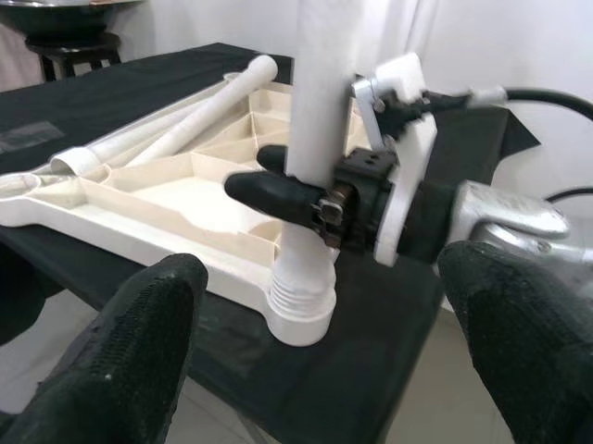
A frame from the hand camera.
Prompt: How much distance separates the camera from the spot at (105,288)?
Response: The depth is 31.3 cm.

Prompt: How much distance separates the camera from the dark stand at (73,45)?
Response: The depth is 92.7 cm.

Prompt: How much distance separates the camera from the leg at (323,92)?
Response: The depth is 18.3 cm.

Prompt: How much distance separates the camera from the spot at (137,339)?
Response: The depth is 6.6 cm.

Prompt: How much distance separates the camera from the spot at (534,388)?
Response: The depth is 6.5 cm.

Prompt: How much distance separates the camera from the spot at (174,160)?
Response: The depth is 43.8 cm.

